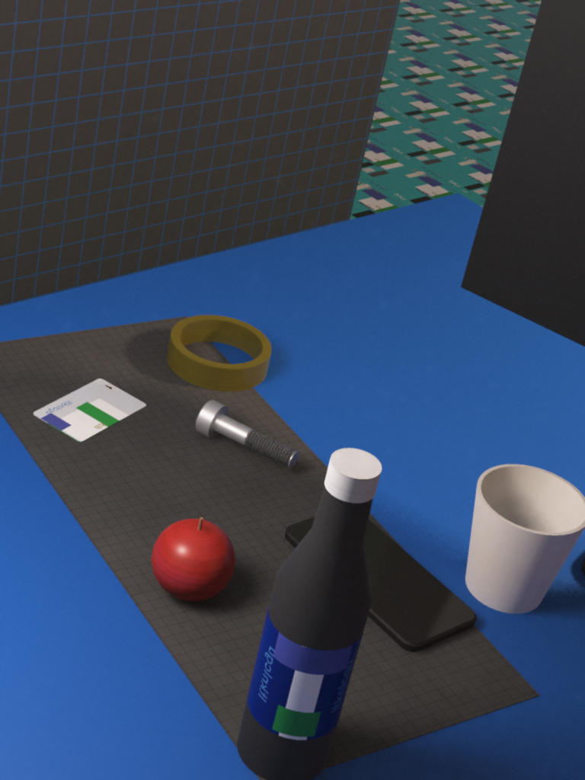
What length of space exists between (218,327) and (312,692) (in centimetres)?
54.1

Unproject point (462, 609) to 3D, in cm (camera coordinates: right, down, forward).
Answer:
(12.7, 16.4, 111.7)

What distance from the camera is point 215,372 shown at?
1.313 metres

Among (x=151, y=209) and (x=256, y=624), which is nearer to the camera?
(x=256, y=624)

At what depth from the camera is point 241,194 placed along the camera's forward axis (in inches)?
70.32

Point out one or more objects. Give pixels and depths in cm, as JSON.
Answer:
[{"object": "card", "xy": [89, 410], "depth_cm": 125.9}, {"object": "bolt", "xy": [241, 433], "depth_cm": 123.8}]

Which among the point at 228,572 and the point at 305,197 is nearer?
the point at 228,572

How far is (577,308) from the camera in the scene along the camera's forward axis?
119.9 centimetres

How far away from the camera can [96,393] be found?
128.2 centimetres

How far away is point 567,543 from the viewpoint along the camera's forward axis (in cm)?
109.9

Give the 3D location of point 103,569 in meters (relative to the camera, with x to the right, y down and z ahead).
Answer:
(-0.138, 0.131, 1.093)

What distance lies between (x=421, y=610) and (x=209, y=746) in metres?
0.217

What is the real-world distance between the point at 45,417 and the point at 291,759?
1.376 feet

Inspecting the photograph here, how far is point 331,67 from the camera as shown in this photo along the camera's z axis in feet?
5.840

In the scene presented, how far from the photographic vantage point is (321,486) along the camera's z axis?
1231 mm

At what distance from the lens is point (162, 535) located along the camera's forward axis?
1.066 metres

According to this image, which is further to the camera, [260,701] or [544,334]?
[544,334]

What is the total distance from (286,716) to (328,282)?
2.275ft
